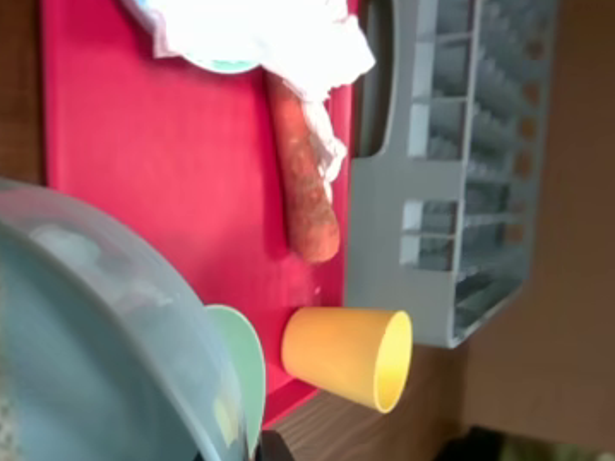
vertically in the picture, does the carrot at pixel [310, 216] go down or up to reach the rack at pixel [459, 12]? up
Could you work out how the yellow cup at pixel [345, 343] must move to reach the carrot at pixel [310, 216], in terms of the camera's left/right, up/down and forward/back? left 2.3 centimeters, up 8.9 centimeters and forward 0.6 centimeters
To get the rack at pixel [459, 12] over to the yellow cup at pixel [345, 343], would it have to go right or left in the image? left
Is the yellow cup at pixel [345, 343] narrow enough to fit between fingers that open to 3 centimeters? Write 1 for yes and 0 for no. 0
